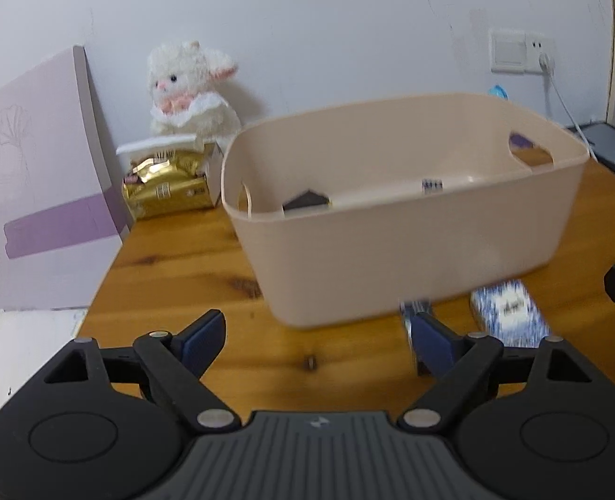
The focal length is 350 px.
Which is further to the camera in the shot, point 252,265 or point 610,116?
point 610,116

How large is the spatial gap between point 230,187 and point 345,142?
166 mm

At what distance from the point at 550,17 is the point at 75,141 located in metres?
1.007

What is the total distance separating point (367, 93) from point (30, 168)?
710mm

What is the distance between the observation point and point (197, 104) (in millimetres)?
485

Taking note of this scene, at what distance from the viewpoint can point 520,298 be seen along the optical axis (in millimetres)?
237

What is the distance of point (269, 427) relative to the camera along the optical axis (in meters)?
0.060

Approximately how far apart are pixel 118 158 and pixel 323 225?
2.067 feet

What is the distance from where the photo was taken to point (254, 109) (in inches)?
24.43

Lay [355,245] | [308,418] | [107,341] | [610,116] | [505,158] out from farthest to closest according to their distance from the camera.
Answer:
[610,116]
[505,158]
[107,341]
[355,245]
[308,418]

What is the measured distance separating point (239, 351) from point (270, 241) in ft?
0.381

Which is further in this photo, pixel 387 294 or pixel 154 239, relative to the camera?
pixel 154 239

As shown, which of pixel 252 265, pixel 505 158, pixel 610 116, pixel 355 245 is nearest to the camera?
pixel 355 245

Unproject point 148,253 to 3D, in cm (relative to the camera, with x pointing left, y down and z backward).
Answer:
(20.0, 0.6, -41.1)

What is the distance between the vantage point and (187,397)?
0.069m

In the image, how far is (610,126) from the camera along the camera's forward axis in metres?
0.582

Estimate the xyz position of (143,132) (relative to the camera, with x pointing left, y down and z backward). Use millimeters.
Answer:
(333, -231, -625)

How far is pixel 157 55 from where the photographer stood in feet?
1.508

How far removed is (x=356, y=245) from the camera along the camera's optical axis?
0.212 metres

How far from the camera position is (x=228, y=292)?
33.5cm

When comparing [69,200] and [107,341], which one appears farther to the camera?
[69,200]

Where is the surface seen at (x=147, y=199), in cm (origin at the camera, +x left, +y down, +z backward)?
(22.6, -6.8, -45.5)

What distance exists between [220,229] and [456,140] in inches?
12.14
